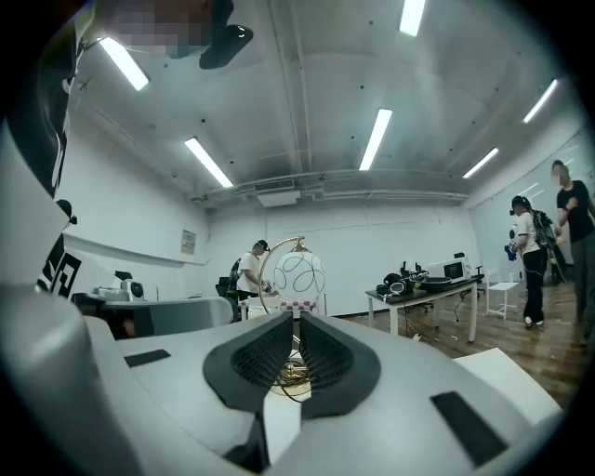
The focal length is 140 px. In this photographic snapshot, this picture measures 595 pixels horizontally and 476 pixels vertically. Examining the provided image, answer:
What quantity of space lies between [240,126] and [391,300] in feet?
10.151

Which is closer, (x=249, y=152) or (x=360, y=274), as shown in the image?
(x=249, y=152)

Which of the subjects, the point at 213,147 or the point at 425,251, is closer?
the point at 213,147

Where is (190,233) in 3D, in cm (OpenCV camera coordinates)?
(-258.4, -16.9, 282.8)

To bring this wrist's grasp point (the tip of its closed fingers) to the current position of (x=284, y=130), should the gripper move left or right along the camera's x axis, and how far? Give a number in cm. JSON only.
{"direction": "left", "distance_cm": 23.5}

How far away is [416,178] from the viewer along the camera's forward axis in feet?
10.525

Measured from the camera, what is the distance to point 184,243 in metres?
2.645

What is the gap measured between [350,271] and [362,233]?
0.930 m

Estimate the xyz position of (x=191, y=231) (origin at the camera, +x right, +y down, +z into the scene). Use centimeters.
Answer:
(-257.9, -21.4, 285.5)

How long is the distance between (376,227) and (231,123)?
3692 mm

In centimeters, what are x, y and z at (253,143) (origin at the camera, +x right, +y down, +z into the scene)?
(-82.9, -178.3, 218.2)

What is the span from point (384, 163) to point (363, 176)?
70.5 cm

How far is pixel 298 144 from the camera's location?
7.732 ft

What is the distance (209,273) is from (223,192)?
2075 mm

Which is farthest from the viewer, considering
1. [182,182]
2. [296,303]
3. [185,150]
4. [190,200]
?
[190,200]

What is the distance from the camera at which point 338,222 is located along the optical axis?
326.2cm

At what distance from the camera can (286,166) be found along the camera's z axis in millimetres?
2859

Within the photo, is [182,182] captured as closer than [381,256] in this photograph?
Yes

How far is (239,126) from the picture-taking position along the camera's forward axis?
1807 millimetres

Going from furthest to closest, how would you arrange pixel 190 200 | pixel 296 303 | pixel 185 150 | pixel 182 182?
pixel 190 200, pixel 182 182, pixel 185 150, pixel 296 303

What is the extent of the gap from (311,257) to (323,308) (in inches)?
114.47

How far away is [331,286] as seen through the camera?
2.947m

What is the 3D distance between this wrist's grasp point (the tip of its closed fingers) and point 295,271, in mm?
182

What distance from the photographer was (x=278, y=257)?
3.191 m

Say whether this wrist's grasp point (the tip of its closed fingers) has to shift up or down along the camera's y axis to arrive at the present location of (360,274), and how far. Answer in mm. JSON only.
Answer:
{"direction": "down", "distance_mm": 715}

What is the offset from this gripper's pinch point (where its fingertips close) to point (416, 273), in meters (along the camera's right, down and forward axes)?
(1.159, 0.268, 0.991)

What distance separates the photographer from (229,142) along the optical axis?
204.0 centimetres
